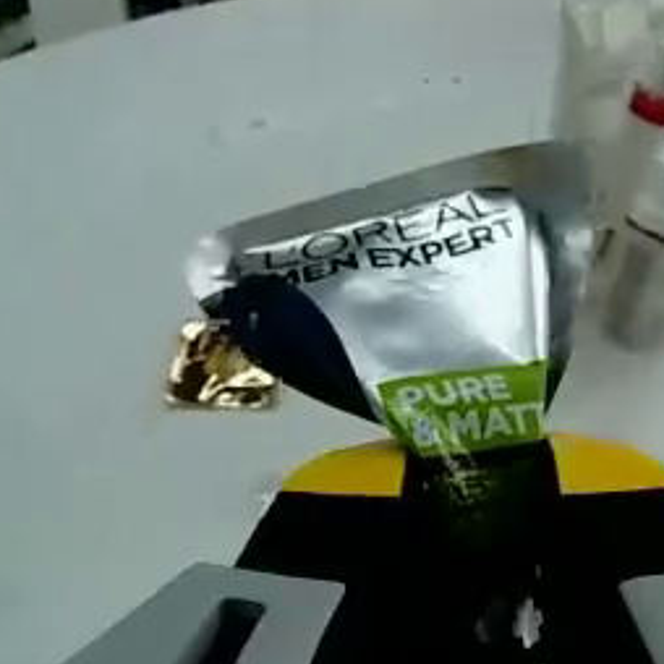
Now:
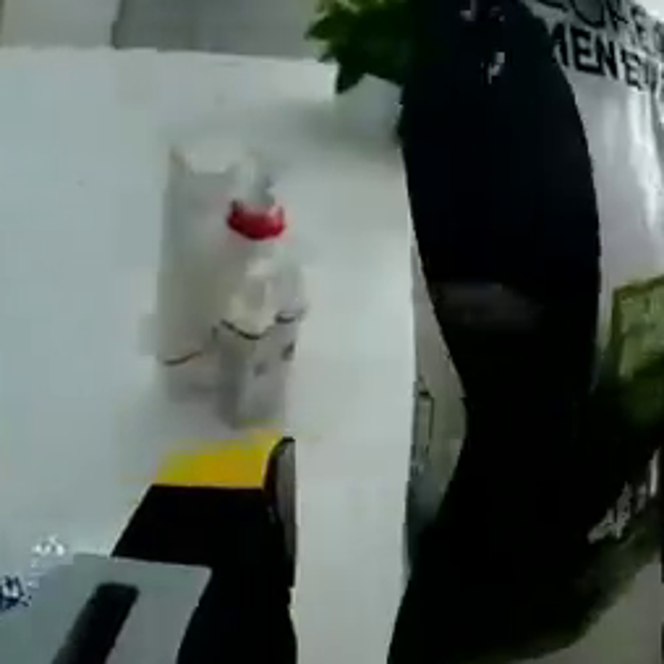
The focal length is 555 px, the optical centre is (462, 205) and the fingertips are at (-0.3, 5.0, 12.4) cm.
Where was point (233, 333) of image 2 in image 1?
[641, 234]
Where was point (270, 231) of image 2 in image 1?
out of view
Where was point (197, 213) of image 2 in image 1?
[594, 95]
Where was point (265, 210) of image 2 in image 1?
out of view
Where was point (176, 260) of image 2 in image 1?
[571, 150]
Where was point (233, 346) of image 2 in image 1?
[640, 249]
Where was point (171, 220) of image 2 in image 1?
[564, 105]
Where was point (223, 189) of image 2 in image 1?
[623, 68]
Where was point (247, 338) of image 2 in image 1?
[657, 240]
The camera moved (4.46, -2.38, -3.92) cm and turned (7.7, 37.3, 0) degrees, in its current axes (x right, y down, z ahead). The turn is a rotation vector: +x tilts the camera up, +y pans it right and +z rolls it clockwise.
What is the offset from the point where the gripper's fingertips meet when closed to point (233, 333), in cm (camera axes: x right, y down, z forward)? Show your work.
In image 1: (641, 234)
Lens distortion: too large to triangulate
Depth ≈ 30.4 cm
Right of the camera ≈ -13.6 cm
Down from the camera ≈ 7.6 cm
Offset = (right, down, depth) - fingertips = (-13.6, 7.6, 30.4) - (-0.3, 5.0, 12.4) = (-13.3, 2.6, 18.0) cm
Between the fingers? no
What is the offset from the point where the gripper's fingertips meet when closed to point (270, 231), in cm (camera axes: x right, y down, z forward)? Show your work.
In image 1: out of view, so can't triangulate
Depth ≈ 34.1 cm
Right of the camera ≈ -12.3 cm
Down from the camera ≈ 1.7 cm
Offset = (right, down, depth) - fingertips = (-12.3, 1.7, 34.1) - (-0.3, 5.0, 12.4) = (-12.0, -3.3, 21.7) cm
Between the fingers? no
